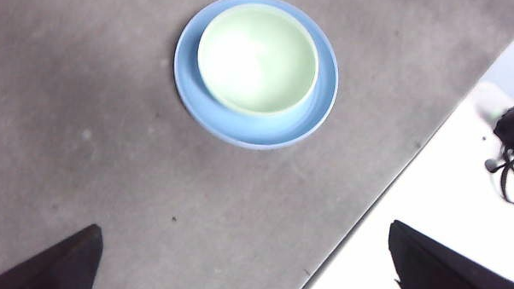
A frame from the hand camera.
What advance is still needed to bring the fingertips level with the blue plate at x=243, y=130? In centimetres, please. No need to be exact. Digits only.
33

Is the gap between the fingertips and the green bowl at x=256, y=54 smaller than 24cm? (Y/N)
N.

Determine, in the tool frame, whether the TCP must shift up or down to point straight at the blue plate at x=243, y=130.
down

